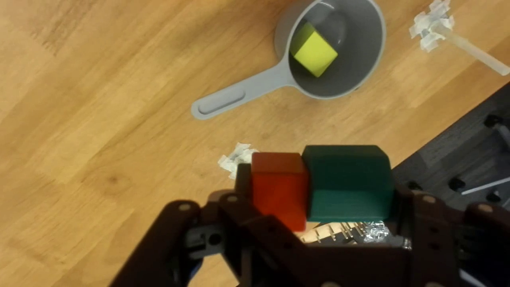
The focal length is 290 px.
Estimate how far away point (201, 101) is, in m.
0.238
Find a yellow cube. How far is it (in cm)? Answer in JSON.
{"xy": [312, 51], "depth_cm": 26.1}
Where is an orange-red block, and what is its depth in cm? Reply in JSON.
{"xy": [279, 168], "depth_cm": 14.3}
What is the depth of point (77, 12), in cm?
23.3
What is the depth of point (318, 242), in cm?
82.2
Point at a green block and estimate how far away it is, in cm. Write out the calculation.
Position in the image: (349, 168)
Edges: (310, 183), (393, 183)
Size in pixels = 393 − 310 = 83 px
True size ≈ 3.9 cm
Distance = focal length × true size / size in pixels = 290 × 3.9 / 83 = 13.6 cm
